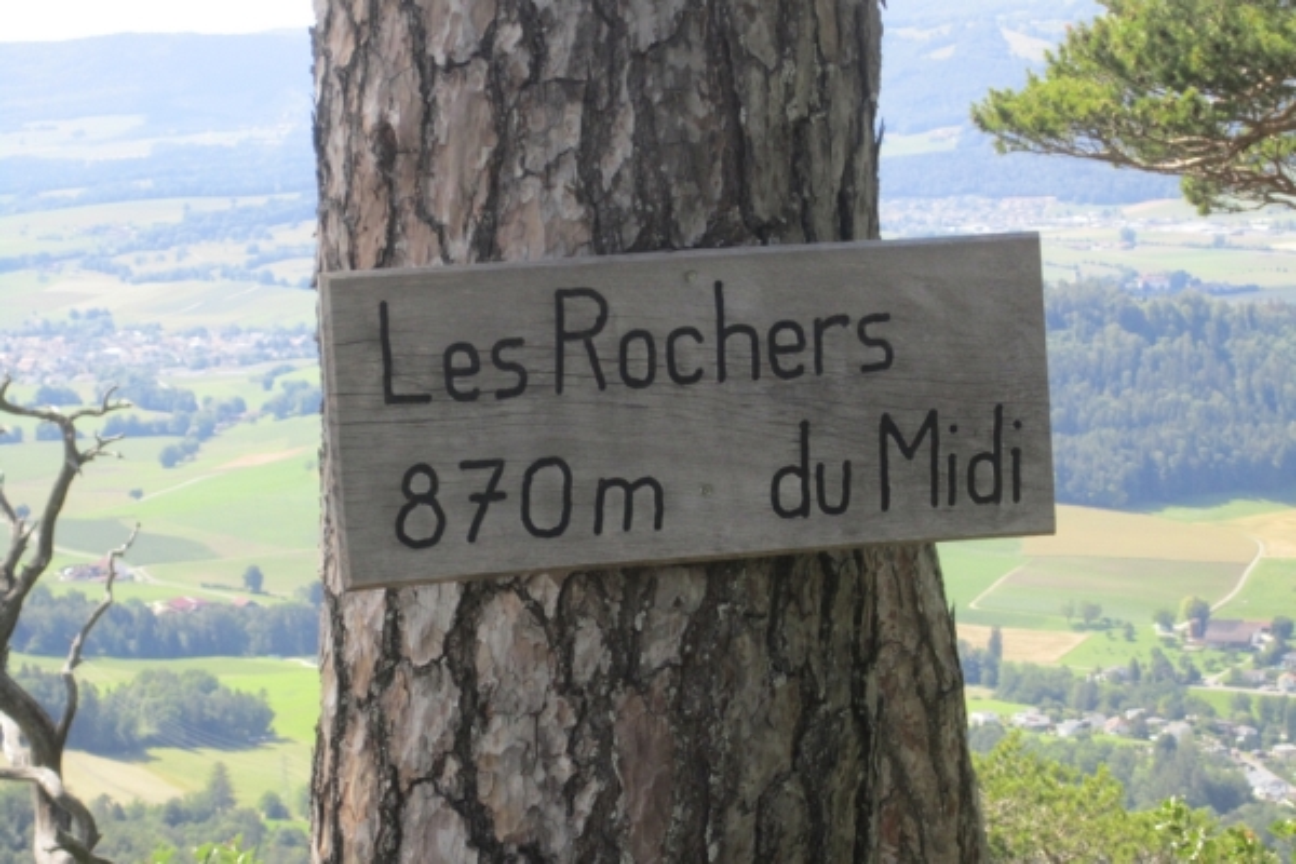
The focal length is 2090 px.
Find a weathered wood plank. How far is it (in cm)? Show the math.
Pixel: (685, 405)
Edge pixels: (329, 430), (1042, 379)
Size in pixels = √((1042 − 329)² + (430 − 379)²) = 715 px
Actual size ≈ 49.0 cm
Distance = focal length × actual size ÷ size in pixels = 2090 × 49.0 ÷ 715 = 143.2 cm
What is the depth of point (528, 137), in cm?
143.3
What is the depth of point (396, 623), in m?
1.438
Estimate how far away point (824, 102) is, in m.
1.439
